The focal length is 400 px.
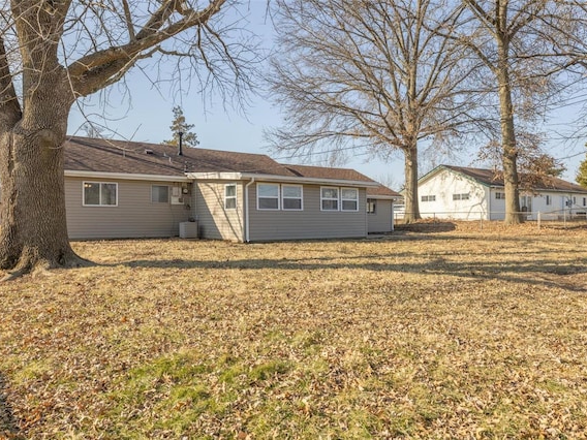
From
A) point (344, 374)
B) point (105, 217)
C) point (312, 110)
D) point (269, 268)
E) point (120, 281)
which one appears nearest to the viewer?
point (344, 374)

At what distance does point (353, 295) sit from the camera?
5.70 meters

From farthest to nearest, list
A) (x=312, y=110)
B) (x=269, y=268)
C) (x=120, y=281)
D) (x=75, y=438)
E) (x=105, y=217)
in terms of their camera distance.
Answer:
(x=312, y=110)
(x=105, y=217)
(x=269, y=268)
(x=120, y=281)
(x=75, y=438)

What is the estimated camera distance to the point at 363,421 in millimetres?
2455

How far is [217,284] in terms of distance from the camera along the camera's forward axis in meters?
6.51

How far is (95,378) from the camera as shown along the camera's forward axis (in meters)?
3.14

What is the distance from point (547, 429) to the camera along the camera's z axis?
92.3 inches

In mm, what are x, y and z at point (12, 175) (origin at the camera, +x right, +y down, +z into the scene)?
(-5097, -817, 7393)

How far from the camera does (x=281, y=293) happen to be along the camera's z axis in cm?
584

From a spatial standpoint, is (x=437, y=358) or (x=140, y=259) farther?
(x=140, y=259)

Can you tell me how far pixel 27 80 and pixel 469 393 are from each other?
861 cm

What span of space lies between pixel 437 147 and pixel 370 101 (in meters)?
4.53

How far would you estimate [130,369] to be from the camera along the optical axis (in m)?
3.29

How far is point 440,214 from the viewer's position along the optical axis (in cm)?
3294

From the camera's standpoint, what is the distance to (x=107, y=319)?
460cm

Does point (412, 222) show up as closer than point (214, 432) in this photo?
No

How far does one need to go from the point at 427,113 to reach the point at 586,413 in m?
20.0

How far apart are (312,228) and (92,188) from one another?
27.1ft

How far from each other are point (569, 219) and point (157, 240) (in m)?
29.7

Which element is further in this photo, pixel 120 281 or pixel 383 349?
pixel 120 281

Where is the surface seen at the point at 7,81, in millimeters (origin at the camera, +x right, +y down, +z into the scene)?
(-5275, -2568, 7514)

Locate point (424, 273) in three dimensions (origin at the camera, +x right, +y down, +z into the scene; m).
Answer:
(2.49, 1.01, 7.56)

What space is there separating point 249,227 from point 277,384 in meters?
11.2
